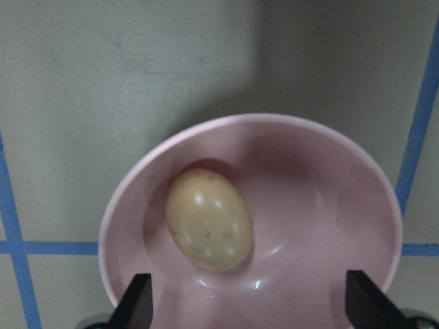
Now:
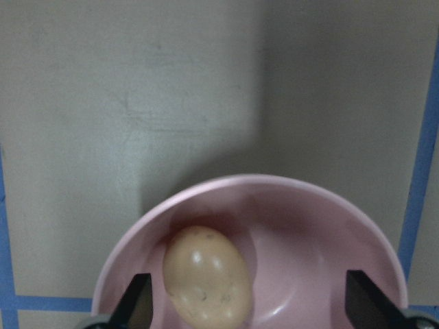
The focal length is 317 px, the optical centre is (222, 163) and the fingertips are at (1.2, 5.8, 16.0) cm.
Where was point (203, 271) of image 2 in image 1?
[205, 211]
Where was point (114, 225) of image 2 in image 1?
[114, 171]
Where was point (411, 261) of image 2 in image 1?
[407, 200]
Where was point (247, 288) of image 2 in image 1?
[248, 226]
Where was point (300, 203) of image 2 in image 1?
[301, 144]
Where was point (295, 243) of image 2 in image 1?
[296, 187]
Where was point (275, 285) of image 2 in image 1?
[275, 226]
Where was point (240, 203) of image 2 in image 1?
[240, 146]
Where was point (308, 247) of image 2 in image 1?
[309, 190]
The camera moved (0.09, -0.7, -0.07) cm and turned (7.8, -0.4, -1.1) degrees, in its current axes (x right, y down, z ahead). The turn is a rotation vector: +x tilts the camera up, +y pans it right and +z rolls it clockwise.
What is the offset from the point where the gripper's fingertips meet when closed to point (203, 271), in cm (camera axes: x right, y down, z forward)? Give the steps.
Same point in image 1: (205, 211)
Lens distortion: small
Corrected for the turn = (205, 211) rotated by (-7.8, 0.4, 1.1) degrees = (205, 256)
Shift in y = 256 - 271 = -15 px
Pixels from centre = 256 - 163 = 93 px
Depth = (focal length · move down - pixels from centre · move ahead) / shift = (317 · (-0.7) - 93 · (-0.07)) / (-15) = (-221.9 - (-6.51)) / (-15) = -215.39 / (-15) = 14.4 cm
Right of the camera = (x - centre x) · depth / focal length = (203 - 222) · 14.4 / 317 = -0.9 cm
Down from the camera = (y - centre y) · depth / focal length = (271 - 163) · 14.4 / 317 = 4.9 cm
From the fingertips = (right, down, depth) - fingertips = (-0.9, 4.9, 14.4) - (1.2, 5.8, 16.0) = (-2.1, -0.9, -1.6) cm
Would the fingertips close on that exact spot? maybe
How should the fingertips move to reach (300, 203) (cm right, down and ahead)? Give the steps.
Same point in image 1: (301, 144)
Lens distortion: small
Corrected for the turn = (301, 144) rotated by (-7.8, 0.4, 1.1) degrees = (303, 189)
Shift in y = 189 - 203 = -14 px
Pixels from centre = 189 - 163 = 26 px
Depth = (focal length · move down - pixels from centre · move ahead) / shift = (317 · (-0.7) - 26 · (-0.07)) / (-14) = (-221.9 - (-1.82)) / (-14) = -220.08 / (-14) = 15.7 cm
Right of the camera = (x - centre x) · depth / focal length = (300 - 222) · 15.7 / 317 = 3.9 cm
Down from the camera = (y - centre y) · depth / focal length = (203 - 163) · 15.7 / 317 = 2.0 cm
From the fingertips = (right, down, depth) - fingertips = (3.9, 2.0, 15.7) - (1.2, 5.8, 16.0) = (2.7, -3.8, -0.3) cm
Would the fingertips close on that exact spot? no
